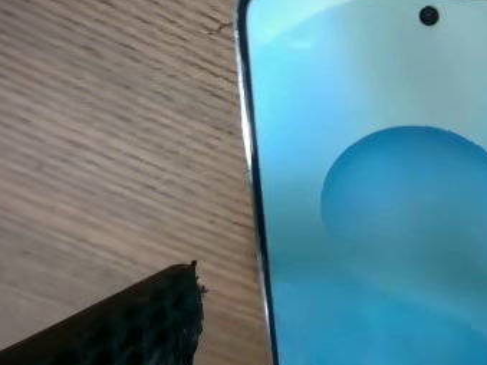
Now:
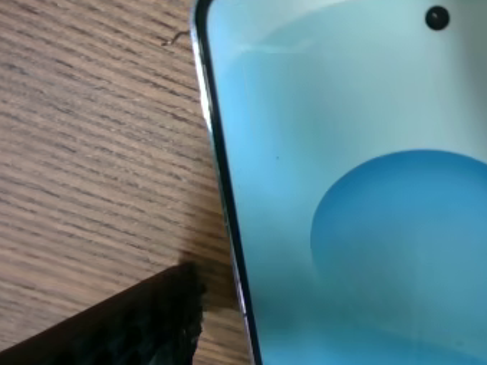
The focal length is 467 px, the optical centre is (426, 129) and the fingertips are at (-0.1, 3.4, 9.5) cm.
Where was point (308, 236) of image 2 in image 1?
[319, 193]
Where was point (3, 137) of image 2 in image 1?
[75, 107]
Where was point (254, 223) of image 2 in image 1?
[274, 182]
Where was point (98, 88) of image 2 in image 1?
[155, 69]
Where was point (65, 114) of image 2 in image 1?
[126, 90]
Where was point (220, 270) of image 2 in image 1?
[242, 232]
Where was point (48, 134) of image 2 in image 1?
[110, 106]
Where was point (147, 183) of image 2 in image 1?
[186, 151]
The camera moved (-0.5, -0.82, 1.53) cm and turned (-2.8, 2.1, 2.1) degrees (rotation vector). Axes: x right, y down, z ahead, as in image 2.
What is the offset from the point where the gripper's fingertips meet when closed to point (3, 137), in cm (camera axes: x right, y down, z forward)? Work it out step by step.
Match in image 1: (75, 107)
Lens distortion: small
Corrected for the turn = (75, 107) rotated by (2.8, -2.1, -2.1) degrees = (45, 97)
Disparity in x = 45 - 3 = 42 px
Pixels from centre = 45 - 426 = -381 px
Depth = (focal length · move right - pixels from centre · move ahead) / disparity = (467 · (-0.5) - (-381) · 1.53) / 42 = (-233.5 - (-582.93)) / 42 = 349.43 / 42 = 8.3 cm
Right of the camera = (x - centre x) · depth / focal length = (3 - 426) · 8.3 / 467 = -7.5 cm
Down from the camera = (y - centre y) · depth / focal length = (137 - 129) · 8.3 / 467 = 0.1 cm
Offset = (right, down, depth) - fingertips = (-7.5, 0.1, 8.3) - (-0.1, 3.4, 9.5) = (-7.4, -3.3, -1.2) cm
Would the fingertips close on that exact spot? no
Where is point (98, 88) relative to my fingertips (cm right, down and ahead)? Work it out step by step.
Match in image 1: (155, 69)
Lens distortion: small
Corrected for the turn = (155, 69) rotated by (2.8, -2.1, -2.1) degrees = (127, 55)
Disparity in y = 55 - 88 = -33 px
Pixels from centre = 55 - 129 = -74 px
Depth = (focal length · move down - pixels from centre · move ahead) / disparity = (467 · (-0.82) - (-74) · 1.53) / (-33) = (-382.94 - (-113.22)) / (-33) = -269.72 / (-33) = 8.2 cm
Right of the camera = (x - centre x) · depth / focal length = (98 - 426) · 8.2 / 467 = -5.8 cm
Down from the camera = (y - centre y) · depth / focal length = (88 - 129) · 8.2 / 467 = -0.7 cm
Offset = (right, down, depth) - fingertips = (-5.8, -0.7, 8.2) - (-0.1, 3.4, 9.5) = (-5.7, -4.1, -1.3) cm
Would the fingertips close on that exact spot? no
